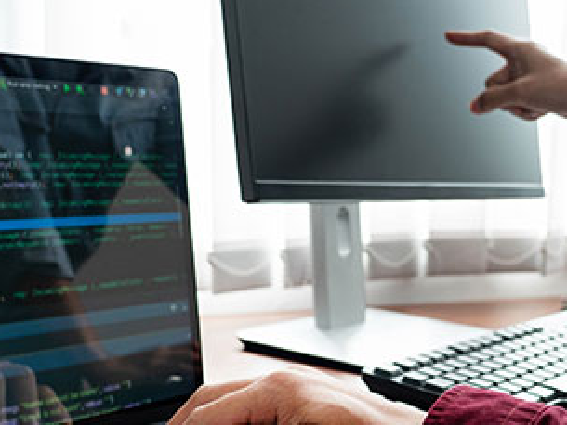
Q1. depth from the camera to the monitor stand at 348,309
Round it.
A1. The camera is 1.15 m from the monitor stand at 348,309.

